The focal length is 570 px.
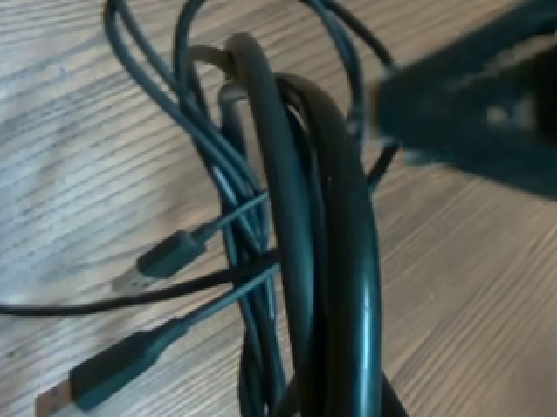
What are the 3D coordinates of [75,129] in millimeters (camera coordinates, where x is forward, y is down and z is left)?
(331, -44, 112)

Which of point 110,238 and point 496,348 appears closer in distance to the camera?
point 110,238

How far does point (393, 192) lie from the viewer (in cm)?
44.2

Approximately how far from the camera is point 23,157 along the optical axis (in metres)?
0.32

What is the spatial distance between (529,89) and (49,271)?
259 mm

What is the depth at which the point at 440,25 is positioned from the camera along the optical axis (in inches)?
19.70

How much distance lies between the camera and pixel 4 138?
0.31 meters

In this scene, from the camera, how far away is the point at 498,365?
476 mm

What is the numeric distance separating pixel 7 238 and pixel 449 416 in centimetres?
33.7

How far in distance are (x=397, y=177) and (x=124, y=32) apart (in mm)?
225

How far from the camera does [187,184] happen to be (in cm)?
35.9

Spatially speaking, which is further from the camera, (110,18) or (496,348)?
(496,348)

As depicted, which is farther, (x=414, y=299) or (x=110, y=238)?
(x=414, y=299)

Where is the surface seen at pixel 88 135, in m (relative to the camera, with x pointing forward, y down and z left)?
(0.333, -0.042, 0.106)

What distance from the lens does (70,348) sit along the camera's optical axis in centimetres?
31.4

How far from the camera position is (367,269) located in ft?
0.23

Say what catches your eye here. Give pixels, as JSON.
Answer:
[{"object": "cords", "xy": [297, 164]}, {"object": "USB plug", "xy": [77, 384]}]
